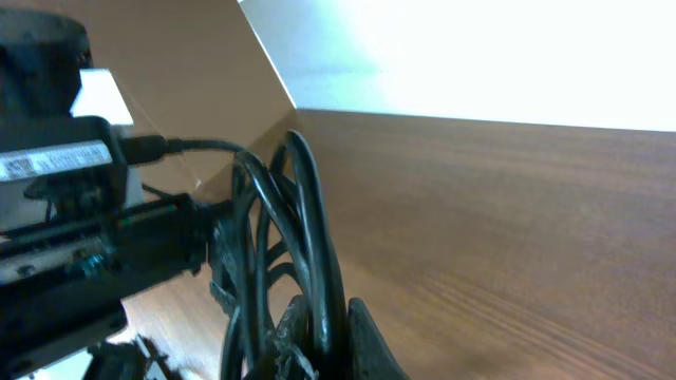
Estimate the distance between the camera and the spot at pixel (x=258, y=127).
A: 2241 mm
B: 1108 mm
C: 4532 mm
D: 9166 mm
B
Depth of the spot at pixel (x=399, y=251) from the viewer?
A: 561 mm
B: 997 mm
A
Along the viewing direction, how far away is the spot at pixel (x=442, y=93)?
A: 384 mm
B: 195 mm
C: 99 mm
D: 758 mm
D
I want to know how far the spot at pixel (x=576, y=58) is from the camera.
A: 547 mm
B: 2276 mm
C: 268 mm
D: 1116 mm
A
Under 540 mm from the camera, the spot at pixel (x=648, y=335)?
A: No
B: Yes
B
